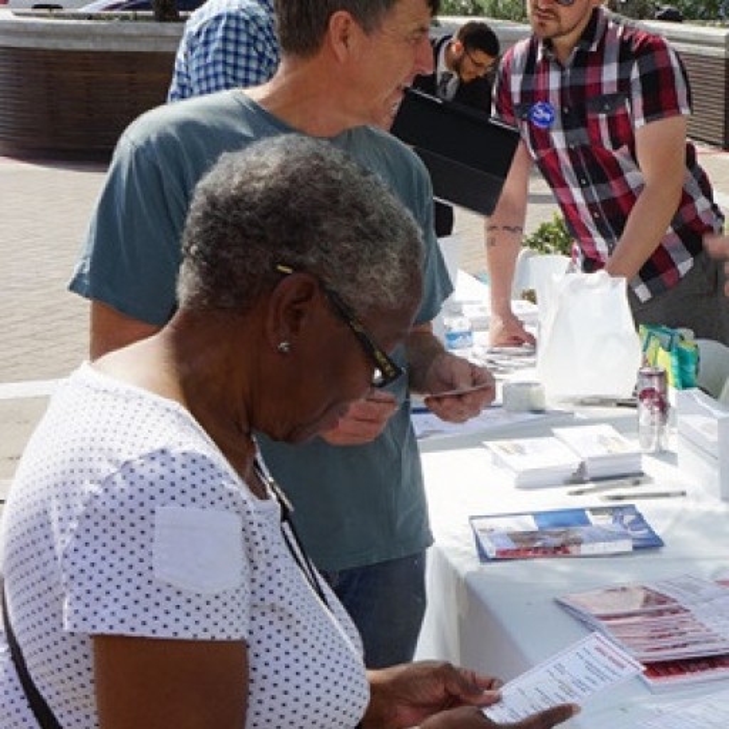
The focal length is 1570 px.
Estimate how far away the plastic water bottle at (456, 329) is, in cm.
427.0
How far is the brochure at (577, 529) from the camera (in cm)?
270.1
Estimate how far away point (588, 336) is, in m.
3.60
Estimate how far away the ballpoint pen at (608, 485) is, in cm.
301.8
